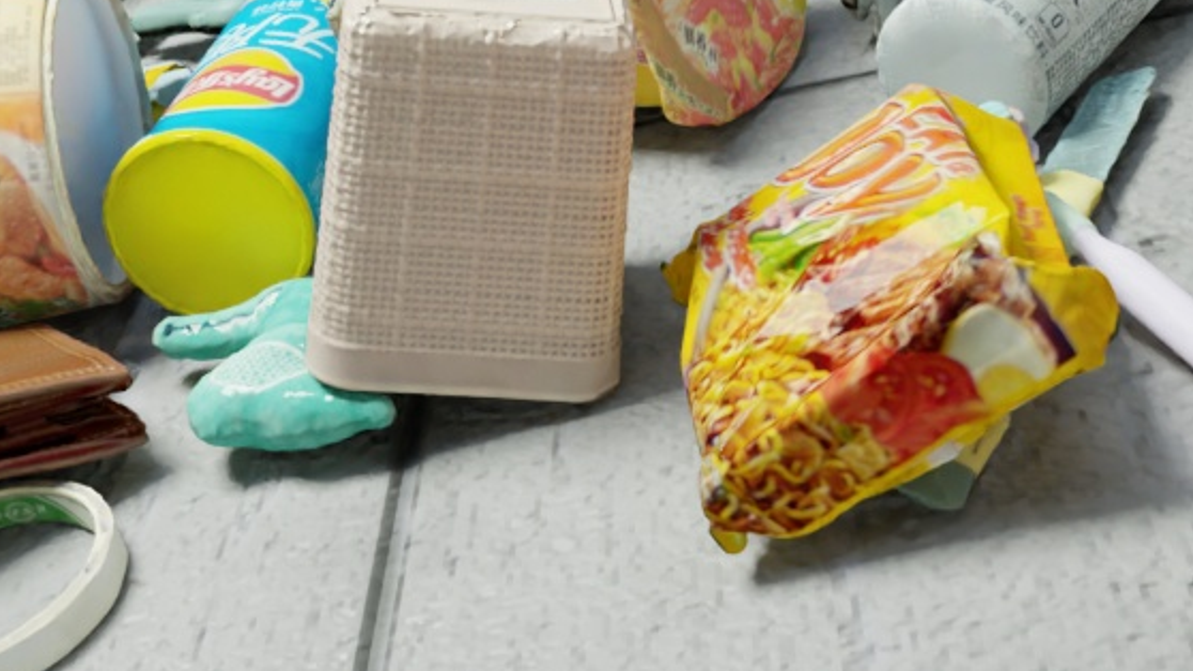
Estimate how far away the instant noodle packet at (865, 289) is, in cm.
50.4
